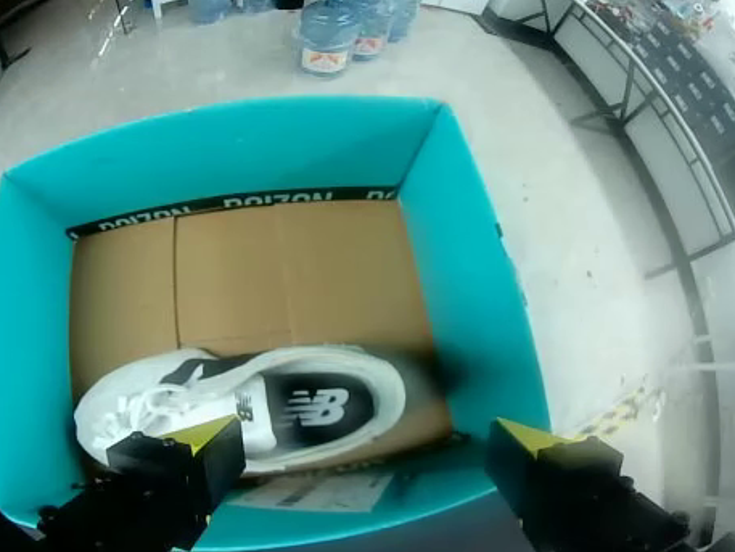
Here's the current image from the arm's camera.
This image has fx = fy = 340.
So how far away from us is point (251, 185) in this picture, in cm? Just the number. 31.5
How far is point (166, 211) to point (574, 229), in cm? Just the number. 177.2
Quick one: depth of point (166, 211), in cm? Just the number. 31.4
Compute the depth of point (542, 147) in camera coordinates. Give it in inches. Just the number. 66.1
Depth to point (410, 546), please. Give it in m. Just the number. 0.265
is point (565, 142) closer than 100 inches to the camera Yes
